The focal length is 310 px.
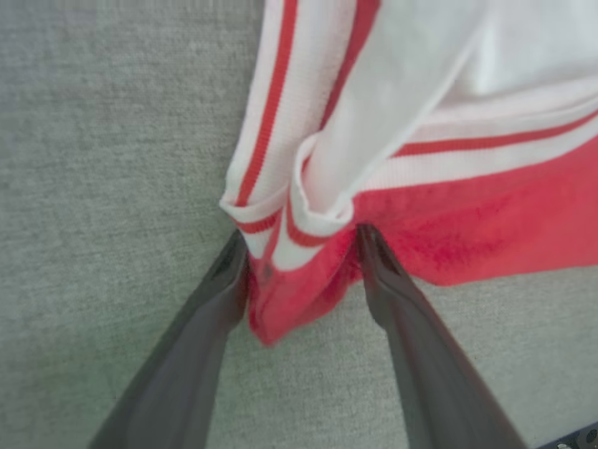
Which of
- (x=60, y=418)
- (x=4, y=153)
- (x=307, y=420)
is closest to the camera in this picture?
(x=4, y=153)

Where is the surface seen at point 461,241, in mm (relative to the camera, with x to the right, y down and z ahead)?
(56, 6, 105)

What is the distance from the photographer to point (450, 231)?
10.3 cm

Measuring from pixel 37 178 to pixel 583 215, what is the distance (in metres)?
0.177

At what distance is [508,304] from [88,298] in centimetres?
14.7

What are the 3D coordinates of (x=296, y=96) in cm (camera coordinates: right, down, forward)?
(-0.1, -3.4, 8.0)

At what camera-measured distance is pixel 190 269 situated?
0.289ft

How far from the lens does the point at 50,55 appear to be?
0.224 ft

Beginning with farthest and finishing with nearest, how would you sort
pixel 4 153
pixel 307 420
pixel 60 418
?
pixel 307 420 → pixel 60 418 → pixel 4 153

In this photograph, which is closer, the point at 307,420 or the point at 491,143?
the point at 491,143

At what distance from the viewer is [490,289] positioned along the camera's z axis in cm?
11.6

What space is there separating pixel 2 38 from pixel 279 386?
12.6 cm

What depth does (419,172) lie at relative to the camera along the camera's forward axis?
90mm

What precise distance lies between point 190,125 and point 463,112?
0.258 ft

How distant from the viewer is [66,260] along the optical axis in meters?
0.080

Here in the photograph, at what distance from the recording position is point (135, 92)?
0.074m

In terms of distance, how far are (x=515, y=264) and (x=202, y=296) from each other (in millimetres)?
111

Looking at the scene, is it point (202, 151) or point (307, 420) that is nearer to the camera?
point (202, 151)

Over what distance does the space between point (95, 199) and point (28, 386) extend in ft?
0.202

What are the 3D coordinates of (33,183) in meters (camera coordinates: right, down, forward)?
(-0.068, -0.010, 0.074)

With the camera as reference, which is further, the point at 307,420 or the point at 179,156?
the point at 307,420

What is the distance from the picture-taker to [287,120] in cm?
8.1

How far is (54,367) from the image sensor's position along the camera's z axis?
8.7 cm
